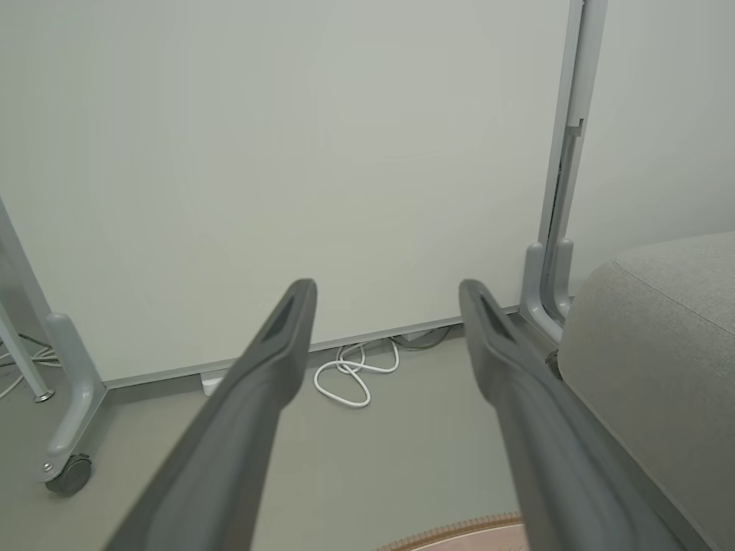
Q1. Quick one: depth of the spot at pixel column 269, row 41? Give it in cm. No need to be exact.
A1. approx. 56 cm

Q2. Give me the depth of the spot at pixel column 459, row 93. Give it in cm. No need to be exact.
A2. approx. 64 cm

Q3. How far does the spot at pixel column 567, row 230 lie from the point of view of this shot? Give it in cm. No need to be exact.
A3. approx. 82 cm

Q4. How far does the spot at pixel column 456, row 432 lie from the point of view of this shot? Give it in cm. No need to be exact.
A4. approx. 69 cm

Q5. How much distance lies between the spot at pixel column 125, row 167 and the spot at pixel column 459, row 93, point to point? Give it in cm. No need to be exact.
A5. approx. 57 cm

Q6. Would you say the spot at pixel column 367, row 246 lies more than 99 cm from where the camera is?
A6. no

